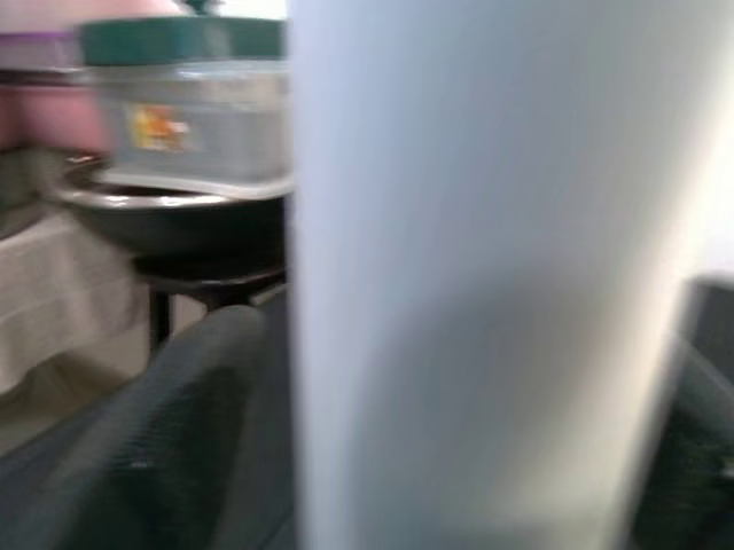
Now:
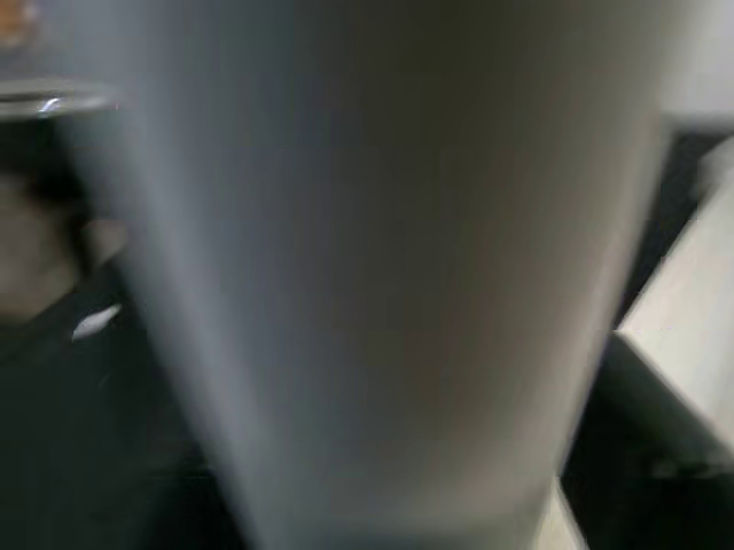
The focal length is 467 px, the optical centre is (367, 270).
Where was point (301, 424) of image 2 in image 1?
out of view
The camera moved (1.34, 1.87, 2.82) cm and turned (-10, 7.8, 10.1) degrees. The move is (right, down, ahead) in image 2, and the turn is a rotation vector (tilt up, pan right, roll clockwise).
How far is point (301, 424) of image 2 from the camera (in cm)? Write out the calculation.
Same point in image 1: out of view, so can't triangulate
Estimated depth: about 7.7 cm
